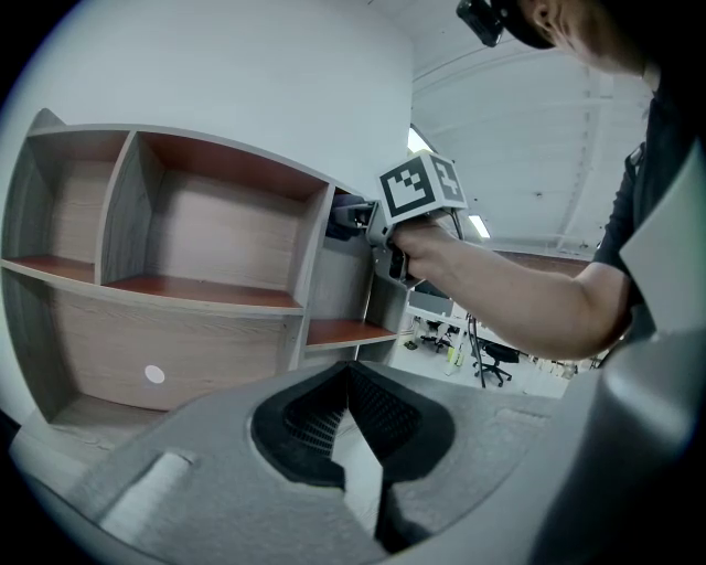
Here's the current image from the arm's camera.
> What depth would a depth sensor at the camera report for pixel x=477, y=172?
184.1 centimetres
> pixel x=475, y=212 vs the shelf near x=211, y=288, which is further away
Pixel x=475, y=212
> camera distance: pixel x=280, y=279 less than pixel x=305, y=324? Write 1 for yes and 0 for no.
0
